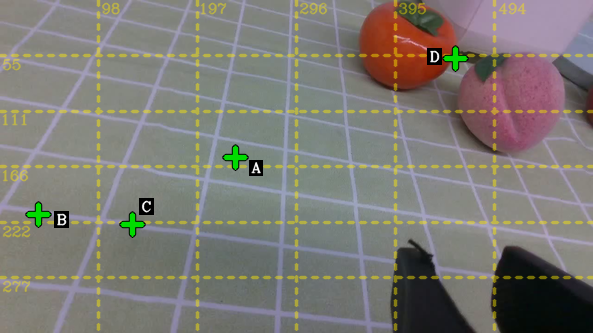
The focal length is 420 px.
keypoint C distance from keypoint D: 37 centimetres.
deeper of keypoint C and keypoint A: Keypoint A.
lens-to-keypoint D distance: 44 centimetres.
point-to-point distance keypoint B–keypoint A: 11 centimetres.
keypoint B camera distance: 20 centimetres.
